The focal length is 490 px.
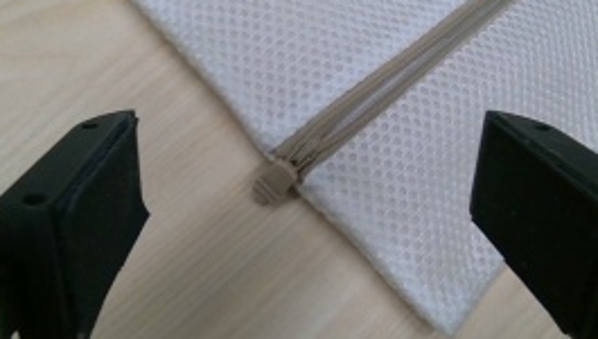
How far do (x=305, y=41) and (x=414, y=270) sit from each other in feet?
0.307

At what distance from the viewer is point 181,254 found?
0.163 m

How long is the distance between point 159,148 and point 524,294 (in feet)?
0.464

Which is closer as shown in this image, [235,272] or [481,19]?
[235,272]

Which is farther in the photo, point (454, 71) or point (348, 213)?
point (454, 71)

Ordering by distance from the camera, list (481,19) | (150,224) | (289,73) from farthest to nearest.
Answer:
(481,19), (289,73), (150,224)

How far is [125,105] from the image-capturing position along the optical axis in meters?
0.171

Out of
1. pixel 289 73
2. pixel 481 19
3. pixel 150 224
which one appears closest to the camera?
pixel 150 224

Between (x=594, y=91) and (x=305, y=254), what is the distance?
0.143 m

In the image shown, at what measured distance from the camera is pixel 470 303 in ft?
0.579

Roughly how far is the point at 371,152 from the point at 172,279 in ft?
0.273

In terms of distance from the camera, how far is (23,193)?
70 millimetres

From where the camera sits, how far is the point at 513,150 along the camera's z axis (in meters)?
0.096

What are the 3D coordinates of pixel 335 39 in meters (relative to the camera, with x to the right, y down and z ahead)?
(0.014, -0.052, 0.193)

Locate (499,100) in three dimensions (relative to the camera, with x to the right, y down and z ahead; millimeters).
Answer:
(81, -28, 200)

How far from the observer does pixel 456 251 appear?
0.180 m

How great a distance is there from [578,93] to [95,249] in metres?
0.203

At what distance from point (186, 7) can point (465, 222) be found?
13.2 centimetres

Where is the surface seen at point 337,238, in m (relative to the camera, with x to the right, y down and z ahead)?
(0.013, 0.024, 0.175)

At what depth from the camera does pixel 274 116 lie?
0.590 feet

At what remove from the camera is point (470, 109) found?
0.645ft

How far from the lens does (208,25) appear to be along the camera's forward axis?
0.597ft
